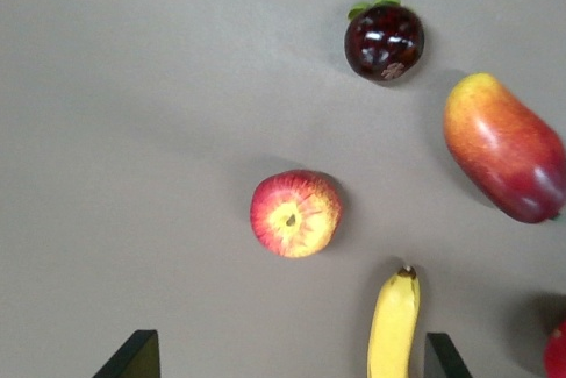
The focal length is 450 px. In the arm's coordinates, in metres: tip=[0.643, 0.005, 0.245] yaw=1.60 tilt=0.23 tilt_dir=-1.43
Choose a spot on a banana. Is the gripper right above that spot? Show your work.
Banana: at (396, 365)
Where the gripper would land: (371, 223)
Gap right in the picture ≈ 0.025 m
Gap up in the picture ≈ -0.117 m
Picture right, in the arm's axes = (cos(yaw), sin(yaw)) = (cos(1.60), sin(1.60)) = (-0.029, 1.000)
Picture up, in the arm's axes = (-sin(yaw), cos(yaw)) = (-1.000, -0.029)
Move = gap right · picture right + gap up · picture up = 0.025 · (-0.029, 1.000) + (-0.117) · (-1.000, -0.029) = (0.116, 0.028) m
Target = tip + move = (0.643, 0.005) + (0.116, 0.028) = (0.759, 0.033) m
Length of the move = √(0.116² + 0.028²) = 0.119 m
Lined up (within 0.02 m)? 0.119 ≥ 0.02, so no
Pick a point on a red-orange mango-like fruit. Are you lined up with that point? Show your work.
Red-orange mango-like fruit: at (507, 145)
Where the gripper would land: (371, 223)
Gap right in the picture ≈ 0.103 m
Gap up in the picture ≈ 0.069 m
Picture right, in the arm's axes = (cos(yaw), sin(yaw)) = (cos(1.60), sin(1.60)) = (-0.029, 1.000)
Picture up, in the arm's axes = (-sin(yaw), cos(yaw)) = (-1.000, -0.029)
Move = gap right · picture right + gap up · picture up = 0.103 · (-0.029, 1.000) + 0.069 · (-1.000, -0.029) = (-0.072, 0.101) m
Target = tip + move = (0.643, 0.005) + (-0.072, 0.101) = (0.571, 0.106) m
Length of the move = √((-0.072)² + 0.101²) = 0.124 m
Lined up (within 0.02 m)? 0.124 ≥ 0.02, so no
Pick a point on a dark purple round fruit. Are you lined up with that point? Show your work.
Dark purple round fruit: at (384, 42)
Where the gripper would land: (371, 223)
Gap right in the picture ≈ 0.017 m
Gap up in the picture ≈ 0.147 m
Picture right, in the arm's axes = (cos(yaw), sin(yaw)) = (cos(1.60), sin(1.60)) = (-0.029, 1.000)
Picture up, in the arm's axes = (-sin(yaw), cos(yaw)) = (-1.000, -0.029)
Move = gap right · picture right + gap up · picture up = 0.017 · (-0.029, 1.000) + 0.147 · (-1.000, -0.029) = (-0.147, 0.013) m
Target = tip + move = (0.643, 0.005) + (-0.147, 0.013) = (0.496, 0.018) m
Length of the move = √((-0.147)² + 0.013²) = 0.148 m
Lined up (within 0.02 m)? 0.148 ≥ 0.02, so no
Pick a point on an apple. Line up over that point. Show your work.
Apple: at (294, 214)
Where the gripper would land: (371, 223)
Gap right in the picture ≈ -0.052 m
Gap up in the picture ≈ 0.019 m
Picture right, in the arm's axes = (cos(yaw), sin(yaw)) = (cos(1.60), sin(1.60)) = (-0.029, 1.000)
Picture up, in the arm's axes = (-sin(yaw), cos(yaw)) = (-1.000, -0.029)
Move = gap right · picture right + gap up · picture up = -0.052 · (-0.029, 1.000) + 0.019 · (-1.000, -0.029) = (-0.017, -0.053) m
Target = tip + move = (0.643, 0.005) + (-0.017, -0.053) = (0.626, -0.048) m
Length of the move = √((-0.017)² + (-0.053)²) = 0.056 m
Lined up before moving (within 0.02 m)? 0.056 ≥ 0.02, so no
